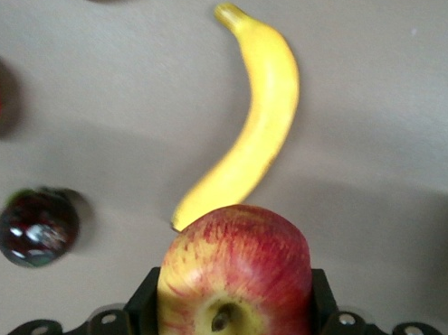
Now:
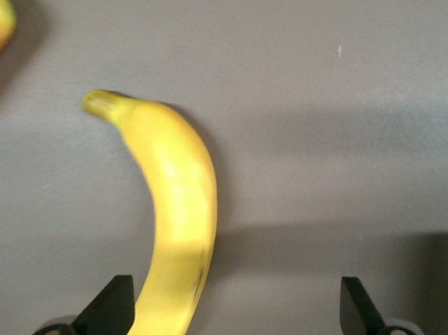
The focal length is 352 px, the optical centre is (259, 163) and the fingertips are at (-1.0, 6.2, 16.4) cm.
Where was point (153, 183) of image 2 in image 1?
[256, 85]
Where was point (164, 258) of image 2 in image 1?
[246, 141]
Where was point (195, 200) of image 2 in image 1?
[282, 109]
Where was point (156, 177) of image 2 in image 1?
[259, 82]
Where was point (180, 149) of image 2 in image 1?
[283, 68]
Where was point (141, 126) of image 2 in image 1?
[259, 42]
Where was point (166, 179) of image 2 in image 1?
[266, 86]
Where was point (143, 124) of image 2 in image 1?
[261, 40]
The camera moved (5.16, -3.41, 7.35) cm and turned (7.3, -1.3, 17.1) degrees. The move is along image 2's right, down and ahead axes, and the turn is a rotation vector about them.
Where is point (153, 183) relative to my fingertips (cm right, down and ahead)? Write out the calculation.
Same point in image 1: (256, 85)
Lens distortion: small
With the camera's turn undone = (256, 85) rotated by (-7.3, 1.3, -17.1) degrees = (248, 133)
Shift in x = 248 - 153 = 95 px
Pixels from centre = 248 - 259 = -11 px
Depth = (focal length * move right - pixels from centre * move ahead) / shift = (352 * 5.16 - (-11) * 7.35) / 95 = (1816.32 - (-80.85)) / 95 = 1897.17 / 95 = 20.0 cm
Right of the camera = (x - centre x) * depth / focal length = (153 - 259) * 20.0 / 352 = -6.0 cm
Down from the camera = (y - centre y) * depth / focal length = (183 - 163) * 20.0 / 352 = 1.1 cm
Offset = (right, down, depth) - fingertips = (-6.0, 1.1, 20.0) - (-1.0, 6.2, 16.4) = (-5.0, -5.1, 3.6) cm
Would closing now pinch that exact spot? no
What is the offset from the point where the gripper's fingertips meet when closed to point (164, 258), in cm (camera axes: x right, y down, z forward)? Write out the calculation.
Same point in image 1: (246, 141)
Lens distortion: small
With the camera's turn undone = (246, 141) rotated by (-7.3, 1.3, -17.1) degrees = (255, 189)
Shift in x = 255 - 164 = 91 px
Pixels from centre = 255 - 259 = -4 px
Depth = (focal length * move right - pixels from centre * move ahead) / shift = (352 * 5.16 - (-4) * 7.35) / 91 = (1816.32 - (-29.4)) / 91 = 1845.72 / 91 = 20.3 cm
Right of the camera = (x - centre x) * depth / focal length = (164 - 259) * 20.3 / 352 = -5.5 cm
Down from the camera = (y - centre y) * depth / focal length = (258 - 163) * 20.3 / 352 = 5.5 cm
Offset = (right, down, depth) - fingertips = (-5.5, 5.5, 20.3) - (-1.0, 6.2, 16.4) = (-4.5, -0.7, 3.9) cm
Would closing now pinch that exact spot? no
